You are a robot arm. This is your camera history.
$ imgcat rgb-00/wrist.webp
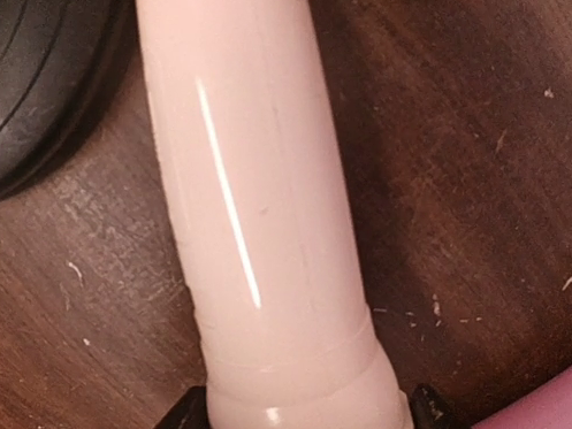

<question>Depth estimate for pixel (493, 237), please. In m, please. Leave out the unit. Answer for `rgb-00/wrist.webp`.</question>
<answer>0.106</answer>
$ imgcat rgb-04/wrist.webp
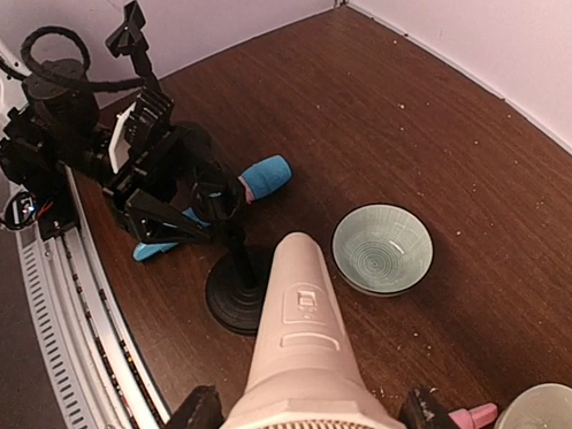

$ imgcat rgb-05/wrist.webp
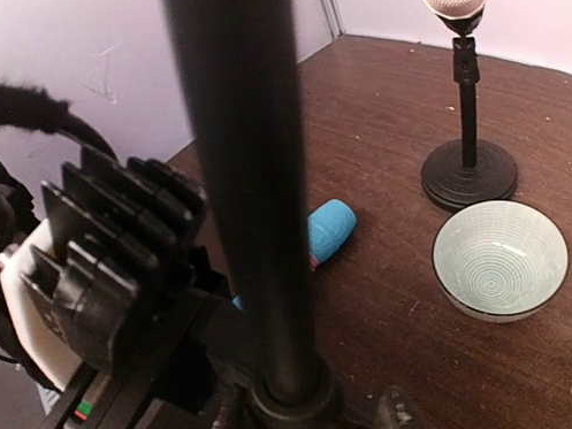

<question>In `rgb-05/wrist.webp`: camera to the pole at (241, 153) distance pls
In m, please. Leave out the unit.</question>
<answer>0.041</answer>
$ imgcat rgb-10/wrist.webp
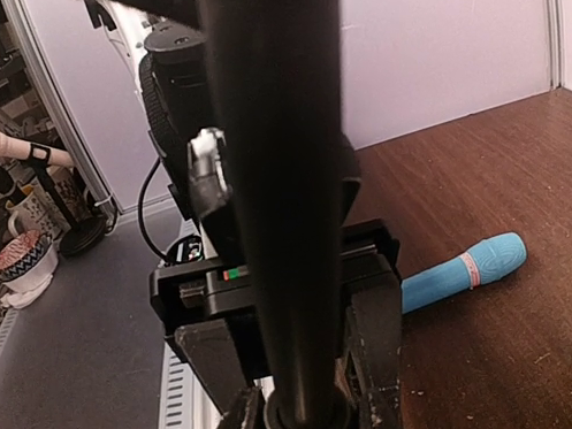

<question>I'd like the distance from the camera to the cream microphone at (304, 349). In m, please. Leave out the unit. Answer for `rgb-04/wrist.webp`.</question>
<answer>0.102</answer>
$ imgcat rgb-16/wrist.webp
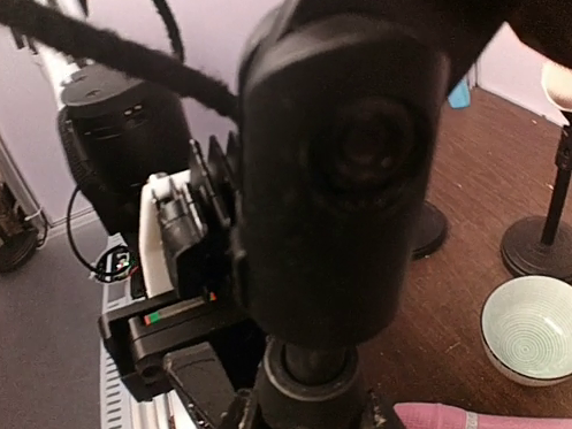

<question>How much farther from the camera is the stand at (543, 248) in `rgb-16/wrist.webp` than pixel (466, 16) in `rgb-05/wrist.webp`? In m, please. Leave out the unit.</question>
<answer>0.157</answer>
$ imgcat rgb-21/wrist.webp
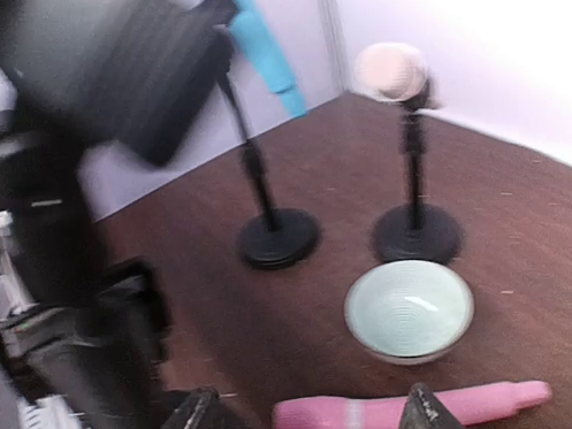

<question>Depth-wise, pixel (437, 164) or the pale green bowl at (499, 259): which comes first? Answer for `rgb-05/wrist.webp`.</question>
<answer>pale green bowl at (499, 259)</answer>
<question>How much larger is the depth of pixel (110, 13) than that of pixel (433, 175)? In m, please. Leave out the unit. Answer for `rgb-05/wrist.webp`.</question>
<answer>0.131</answer>
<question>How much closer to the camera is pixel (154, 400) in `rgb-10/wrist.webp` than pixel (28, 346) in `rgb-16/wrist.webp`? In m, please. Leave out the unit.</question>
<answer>0.087</answer>
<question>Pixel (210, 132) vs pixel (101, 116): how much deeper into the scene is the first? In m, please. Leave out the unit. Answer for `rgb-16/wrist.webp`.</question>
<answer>0.576</answer>
